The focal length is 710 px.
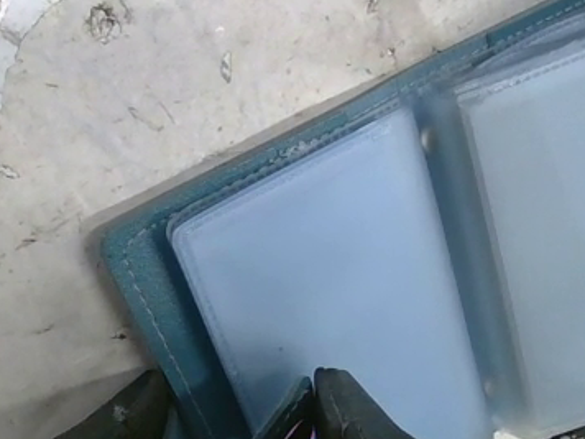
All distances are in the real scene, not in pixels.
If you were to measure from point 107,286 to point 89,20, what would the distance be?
5.0 centimetres

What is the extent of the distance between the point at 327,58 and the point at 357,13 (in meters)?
0.01

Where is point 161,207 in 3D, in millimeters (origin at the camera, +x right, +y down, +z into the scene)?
(-25, -2, 138)

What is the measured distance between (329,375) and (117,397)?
41mm

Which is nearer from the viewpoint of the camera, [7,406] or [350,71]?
[7,406]

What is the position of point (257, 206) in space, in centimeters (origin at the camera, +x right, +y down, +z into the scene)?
(-0.7, -0.2, 14.1)

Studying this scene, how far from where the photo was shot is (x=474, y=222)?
165 millimetres

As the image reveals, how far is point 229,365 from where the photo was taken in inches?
5.60

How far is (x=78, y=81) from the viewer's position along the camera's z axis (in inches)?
5.17

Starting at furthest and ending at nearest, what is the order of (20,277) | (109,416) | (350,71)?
(350,71), (20,277), (109,416)

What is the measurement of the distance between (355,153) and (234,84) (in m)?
0.03

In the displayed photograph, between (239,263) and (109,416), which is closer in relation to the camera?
(109,416)

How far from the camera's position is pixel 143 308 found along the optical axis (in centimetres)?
13.7

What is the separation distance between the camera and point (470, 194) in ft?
0.53

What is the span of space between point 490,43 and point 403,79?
0.081ft

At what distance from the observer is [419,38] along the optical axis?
0.17 metres

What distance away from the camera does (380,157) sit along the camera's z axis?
0.15 metres

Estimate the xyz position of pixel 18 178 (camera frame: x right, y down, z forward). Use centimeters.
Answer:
(-4.9, -0.7, 12.9)

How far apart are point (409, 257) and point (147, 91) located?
0.07 metres

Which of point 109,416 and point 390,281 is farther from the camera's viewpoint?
point 390,281

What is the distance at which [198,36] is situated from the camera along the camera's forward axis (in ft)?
0.46

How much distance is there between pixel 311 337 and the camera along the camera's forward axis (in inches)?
6.00

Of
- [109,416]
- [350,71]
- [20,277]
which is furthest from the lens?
[350,71]
